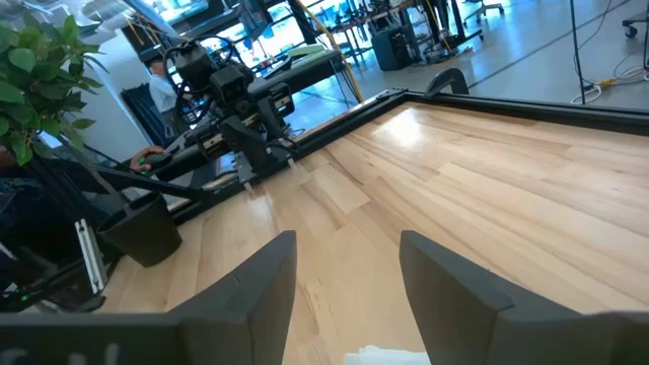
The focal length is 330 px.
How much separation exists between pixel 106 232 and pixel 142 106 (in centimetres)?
482.1

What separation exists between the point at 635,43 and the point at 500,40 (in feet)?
5.63

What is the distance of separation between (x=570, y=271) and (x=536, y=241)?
0.04 metres

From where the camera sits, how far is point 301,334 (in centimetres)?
30.8

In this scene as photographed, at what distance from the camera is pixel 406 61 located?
5056mm

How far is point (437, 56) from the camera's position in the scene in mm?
4475

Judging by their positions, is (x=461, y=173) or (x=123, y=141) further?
(x=123, y=141)

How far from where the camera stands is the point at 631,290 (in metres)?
0.22

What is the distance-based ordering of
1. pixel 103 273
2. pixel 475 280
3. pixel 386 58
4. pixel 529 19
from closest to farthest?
pixel 475 280, pixel 103 273, pixel 529 19, pixel 386 58

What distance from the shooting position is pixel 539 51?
315.0cm

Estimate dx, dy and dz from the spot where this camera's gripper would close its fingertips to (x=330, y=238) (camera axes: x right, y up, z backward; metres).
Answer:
(0.000, -0.051, -0.313)

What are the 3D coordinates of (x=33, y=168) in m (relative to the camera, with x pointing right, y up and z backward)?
(-0.472, 0.026, -0.533)

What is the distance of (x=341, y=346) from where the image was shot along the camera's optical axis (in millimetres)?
279

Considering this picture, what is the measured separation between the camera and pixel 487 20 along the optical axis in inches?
197.08

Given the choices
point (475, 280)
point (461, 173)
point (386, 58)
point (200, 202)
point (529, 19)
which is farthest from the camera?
point (386, 58)

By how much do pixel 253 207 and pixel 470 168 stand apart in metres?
0.38

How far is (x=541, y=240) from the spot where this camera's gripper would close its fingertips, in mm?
253

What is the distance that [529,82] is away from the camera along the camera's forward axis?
8.715 feet

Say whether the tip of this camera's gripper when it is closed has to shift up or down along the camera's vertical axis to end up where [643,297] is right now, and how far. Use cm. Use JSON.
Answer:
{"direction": "down", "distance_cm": 5.5}

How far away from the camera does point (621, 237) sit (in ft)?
0.84

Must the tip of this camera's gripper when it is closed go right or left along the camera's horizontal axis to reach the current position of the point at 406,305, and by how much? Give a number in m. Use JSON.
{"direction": "right", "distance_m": 0.063}

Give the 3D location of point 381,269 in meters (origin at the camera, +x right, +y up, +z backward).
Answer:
(0.062, -0.087, -0.337)

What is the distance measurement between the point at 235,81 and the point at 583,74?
2.84 m

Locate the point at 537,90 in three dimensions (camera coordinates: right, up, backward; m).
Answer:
(1.644, 0.714, -2.474)

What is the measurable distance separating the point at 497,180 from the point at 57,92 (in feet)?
1.88

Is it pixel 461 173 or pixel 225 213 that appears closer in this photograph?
pixel 461 173

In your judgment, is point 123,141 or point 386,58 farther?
point 386,58
